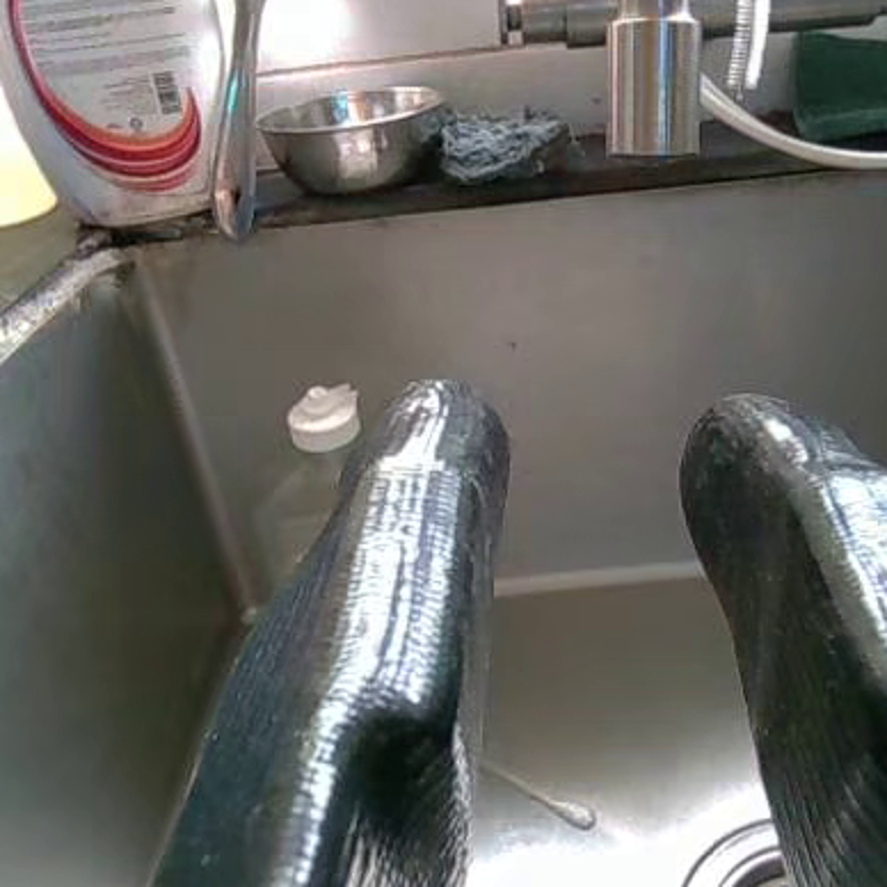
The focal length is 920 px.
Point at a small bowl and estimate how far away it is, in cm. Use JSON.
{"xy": [355, 140], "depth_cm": 39.8}
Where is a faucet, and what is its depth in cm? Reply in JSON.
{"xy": [654, 8], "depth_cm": 22.0}
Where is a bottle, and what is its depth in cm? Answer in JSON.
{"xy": [101, 19], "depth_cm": 36.8}
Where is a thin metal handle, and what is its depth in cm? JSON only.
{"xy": [234, 172], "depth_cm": 40.3}
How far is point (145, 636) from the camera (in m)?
0.387
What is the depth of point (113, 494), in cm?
37.1
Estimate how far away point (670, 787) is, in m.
0.406
